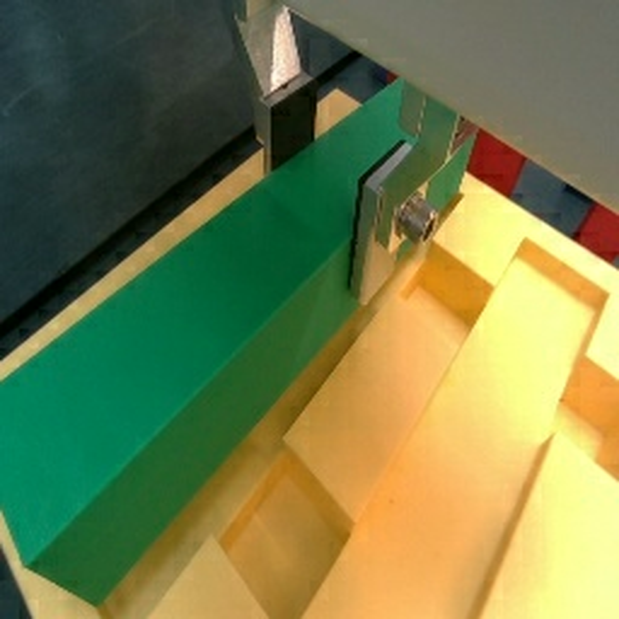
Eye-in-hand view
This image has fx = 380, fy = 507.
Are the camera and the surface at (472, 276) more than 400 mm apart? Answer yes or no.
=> no
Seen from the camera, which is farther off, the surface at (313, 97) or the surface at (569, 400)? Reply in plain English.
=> Probably the surface at (569, 400).
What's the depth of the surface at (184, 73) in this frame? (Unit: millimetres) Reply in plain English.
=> It's roughly 270 mm from the lens.
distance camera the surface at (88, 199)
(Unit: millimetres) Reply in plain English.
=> 238 mm or so.
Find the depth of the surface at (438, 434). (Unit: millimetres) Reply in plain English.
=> 146 mm from the camera.
